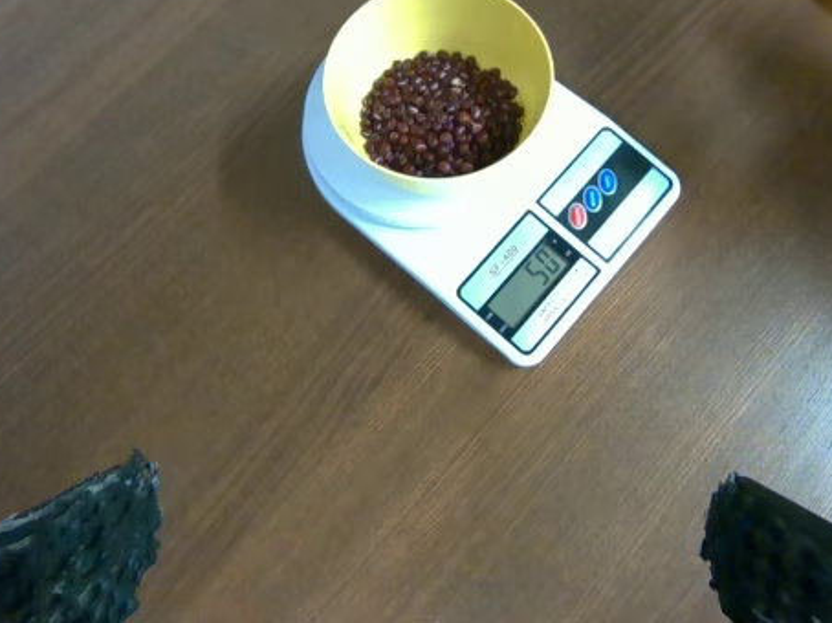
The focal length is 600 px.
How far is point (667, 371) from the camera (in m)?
0.35
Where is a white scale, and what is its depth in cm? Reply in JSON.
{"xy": [517, 253], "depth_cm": 34.7}
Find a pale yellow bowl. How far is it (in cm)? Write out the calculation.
Position in the image: (435, 15)
Opposite edges: (341, 30), (530, 135)
Apparent span = sqrt((530 - 341)^2 + (135 - 30)^2) = 216 px
True span ≈ 11.7 cm
Depth = focal length * true span / apparent span = 600 * 11.7 / 216 = 32.5 cm
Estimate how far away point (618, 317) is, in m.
0.36
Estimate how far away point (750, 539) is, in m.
0.09
